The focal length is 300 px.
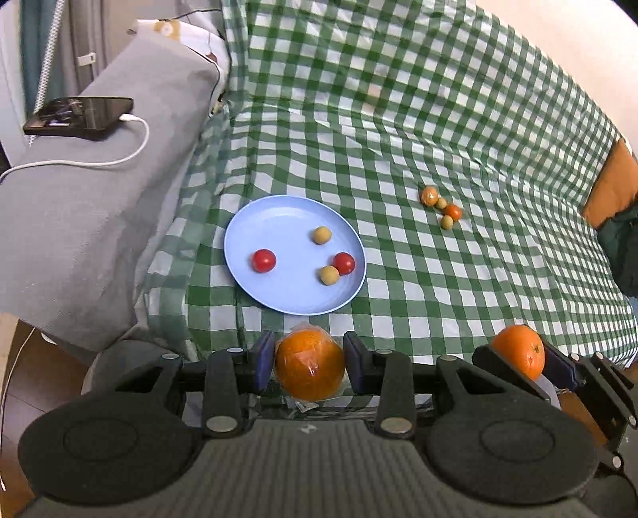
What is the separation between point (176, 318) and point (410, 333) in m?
0.307

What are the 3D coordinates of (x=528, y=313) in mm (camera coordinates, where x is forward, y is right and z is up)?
(486, 447, -98)

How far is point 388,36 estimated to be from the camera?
526mm

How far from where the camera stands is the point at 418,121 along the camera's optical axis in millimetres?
700

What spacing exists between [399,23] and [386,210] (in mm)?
474

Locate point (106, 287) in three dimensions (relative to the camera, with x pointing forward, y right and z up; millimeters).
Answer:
(240, -201, -21)

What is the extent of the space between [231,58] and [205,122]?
17.1 centimetres

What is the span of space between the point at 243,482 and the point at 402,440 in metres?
0.035

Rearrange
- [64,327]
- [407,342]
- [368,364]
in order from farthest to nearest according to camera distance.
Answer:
1. [407,342]
2. [64,327]
3. [368,364]

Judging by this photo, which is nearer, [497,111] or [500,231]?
[500,231]

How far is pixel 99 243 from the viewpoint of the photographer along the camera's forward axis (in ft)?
0.761

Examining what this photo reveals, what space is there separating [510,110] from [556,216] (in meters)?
0.405

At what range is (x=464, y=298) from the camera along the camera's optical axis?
18.27 inches

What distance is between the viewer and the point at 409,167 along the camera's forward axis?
0.624 metres

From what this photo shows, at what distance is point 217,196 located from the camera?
42.0 cm

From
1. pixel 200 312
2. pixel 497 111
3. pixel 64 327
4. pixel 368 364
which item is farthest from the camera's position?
pixel 497 111

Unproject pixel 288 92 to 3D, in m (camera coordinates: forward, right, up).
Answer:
(0.626, -0.055, 0.417)

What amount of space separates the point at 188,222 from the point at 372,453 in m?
0.373

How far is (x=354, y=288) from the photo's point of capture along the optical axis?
0.394m

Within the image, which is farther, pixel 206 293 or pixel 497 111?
pixel 497 111

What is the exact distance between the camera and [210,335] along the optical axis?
32.9 cm

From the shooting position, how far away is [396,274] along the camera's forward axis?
44.8 cm

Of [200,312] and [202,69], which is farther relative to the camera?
[202,69]
